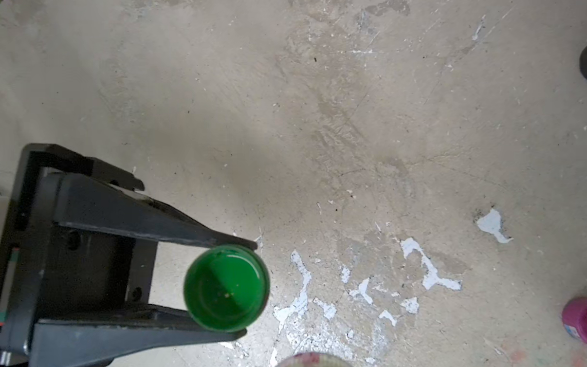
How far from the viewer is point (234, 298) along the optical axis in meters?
0.124

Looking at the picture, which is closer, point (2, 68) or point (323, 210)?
point (323, 210)

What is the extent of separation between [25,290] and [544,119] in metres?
0.380

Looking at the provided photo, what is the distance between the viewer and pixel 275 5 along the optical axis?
0.369 metres

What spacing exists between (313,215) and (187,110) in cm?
17.4

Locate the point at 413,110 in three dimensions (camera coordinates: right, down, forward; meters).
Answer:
(0.116, -0.064, 0.316)

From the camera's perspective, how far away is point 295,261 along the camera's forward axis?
312 mm

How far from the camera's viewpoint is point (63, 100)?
404 mm

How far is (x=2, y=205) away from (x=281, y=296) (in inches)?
8.62

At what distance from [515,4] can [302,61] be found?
20.7cm

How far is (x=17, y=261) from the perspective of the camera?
13.7 centimetres

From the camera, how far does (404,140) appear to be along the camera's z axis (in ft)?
1.024

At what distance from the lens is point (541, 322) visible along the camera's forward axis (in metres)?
0.258

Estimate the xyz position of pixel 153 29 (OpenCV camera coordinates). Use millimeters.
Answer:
(-156, -159, 395)

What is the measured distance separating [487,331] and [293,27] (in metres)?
0.331

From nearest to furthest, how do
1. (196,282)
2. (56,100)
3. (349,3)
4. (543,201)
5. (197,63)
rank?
(196,282), (543,201), (349,3), (197,63), (56,100)

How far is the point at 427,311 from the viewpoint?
0.278m

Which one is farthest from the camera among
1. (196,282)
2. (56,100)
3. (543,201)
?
(56,100)

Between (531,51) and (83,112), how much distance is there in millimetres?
469

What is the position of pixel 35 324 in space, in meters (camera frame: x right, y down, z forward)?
(-0.101, 0.052, 0.129)

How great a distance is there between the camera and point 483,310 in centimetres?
26.9

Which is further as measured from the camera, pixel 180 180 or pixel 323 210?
pixel 180 180

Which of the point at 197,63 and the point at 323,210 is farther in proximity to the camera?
the point at 197,63
